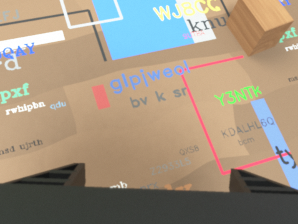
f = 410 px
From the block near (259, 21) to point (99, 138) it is 14.5cm.
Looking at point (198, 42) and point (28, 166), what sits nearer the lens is point (28, 166).
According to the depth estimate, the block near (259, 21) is 30.2cm from the camera.
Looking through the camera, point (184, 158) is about 28.6cm away.
